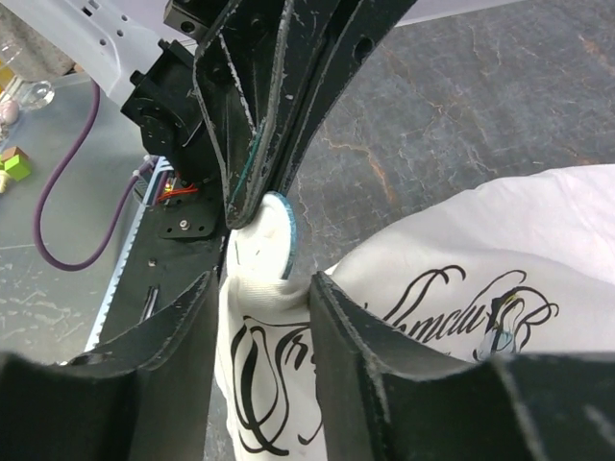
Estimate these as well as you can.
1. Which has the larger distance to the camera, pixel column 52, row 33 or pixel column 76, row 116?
pixel column 76, row 116
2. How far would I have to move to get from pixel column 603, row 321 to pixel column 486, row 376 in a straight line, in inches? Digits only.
12.5
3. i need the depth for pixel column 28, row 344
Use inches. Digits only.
16.4
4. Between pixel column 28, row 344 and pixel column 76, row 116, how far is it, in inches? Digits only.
15.5
